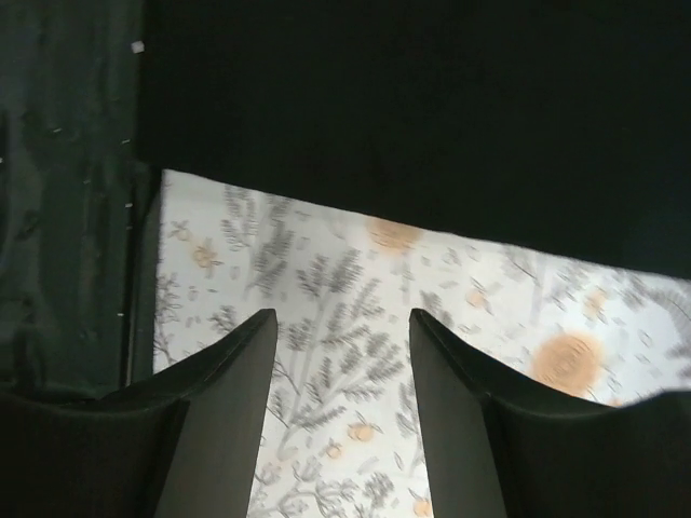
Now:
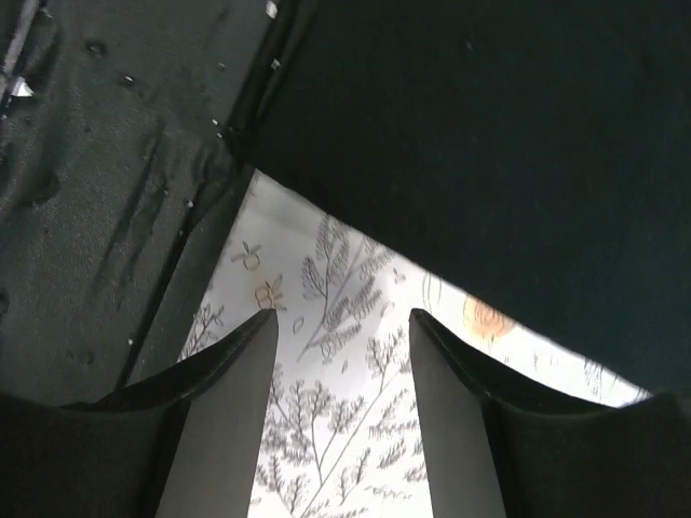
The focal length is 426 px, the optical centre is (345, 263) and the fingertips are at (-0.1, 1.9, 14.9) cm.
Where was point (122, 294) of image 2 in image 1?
[104, 282]
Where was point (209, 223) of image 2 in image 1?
[153, 215]
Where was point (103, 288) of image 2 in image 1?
[90, 281]
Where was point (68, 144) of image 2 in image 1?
[33, 187]
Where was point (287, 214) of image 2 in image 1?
[196, 192]
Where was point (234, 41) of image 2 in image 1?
[119, 78]
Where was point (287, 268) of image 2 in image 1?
[211, 231]
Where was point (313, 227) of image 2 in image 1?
[219, 196]
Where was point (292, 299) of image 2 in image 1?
[223, 254]
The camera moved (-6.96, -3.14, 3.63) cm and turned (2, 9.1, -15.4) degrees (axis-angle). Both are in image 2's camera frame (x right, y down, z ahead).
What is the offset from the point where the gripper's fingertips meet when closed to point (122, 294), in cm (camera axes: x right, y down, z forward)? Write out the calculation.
Match in image 1: (104, 282)
Lens distortion: small
Without the rotation = (104, 282) rotated by (-2, -9.1, 15.4) degrees = (8, 218)
Disparity in x = 8 - 122 = -114 px
Pixels from centre = 8 - 345 = -337 px
Depth = (focal length * move right - pixels from centre * move ahead) / disparity = (426 * (-6.96) - (-337) * 3.63) / (-114) = (-2964.96 - (-1223.31)) / (-114) = -1741.65 / (-114) = 15.3 cm
Right of the camera = (x - centre x) * depth / focal length = (122 - 345) * 15.3 / 426 = -8.0 cm
Down from the camera = (y - centre y) * depth / focal length = (294 - 263) * 15.3 / 426 = 1.1 cm
Offset = (right, down, depth) - fingertips = (-8.0, 1.1, 15.3) - (-0.1, 1.9, 14.9) = (-7.9, -0.8, 0.4) cm
Is that point where the fingertips would close? no
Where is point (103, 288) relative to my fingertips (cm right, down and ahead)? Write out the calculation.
Match in image 1: (90, 281)
Lens distortion: small
Without the rotation = (90, 281) rotated by (-2, -9.1, 15.4) degrees = (-8, 212)
Disparity in x = -8 - 103 = -111 px
Pixels from centre = -8 - 345 = -353 px
Depth = (focal length * move right - pixels from centre * move ahead) / disparity = (426 * (-6.96) - (-353) * 3.63) / (-111) = (-2964.96 - (-1281.39)) / (-111) = -1683.57 / (-111) = 15.2 cm
Right of the camera = (x - centre x) * depth / focal length = (103 - 345) * 15.2 / 426 = -8.6 cm
Down from the camera = (y - centre y) * depth / focal length = (288 - 263) * 15.2 / 426 = 0.9 cm
Offset = (right, down, depth) - fingertips = (-8.6, 0.9, 15.2) - (-0.1, 1.9, 14.9) = (-8.5, -1.0, 0.3) cm
Is that point where the fingertips would close? no
